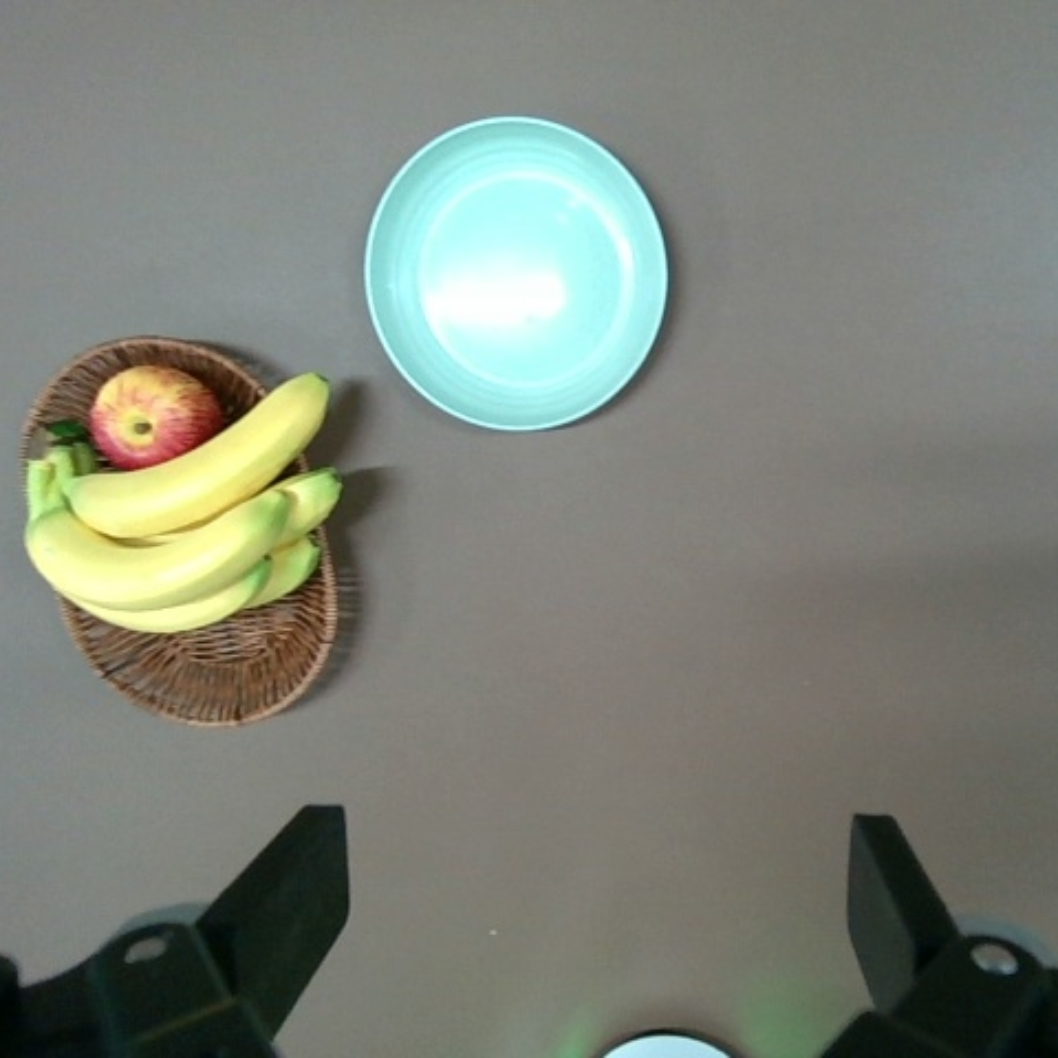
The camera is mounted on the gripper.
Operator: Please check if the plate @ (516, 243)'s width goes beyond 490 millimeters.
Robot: No
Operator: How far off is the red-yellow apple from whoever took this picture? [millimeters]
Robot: 535 millimeters
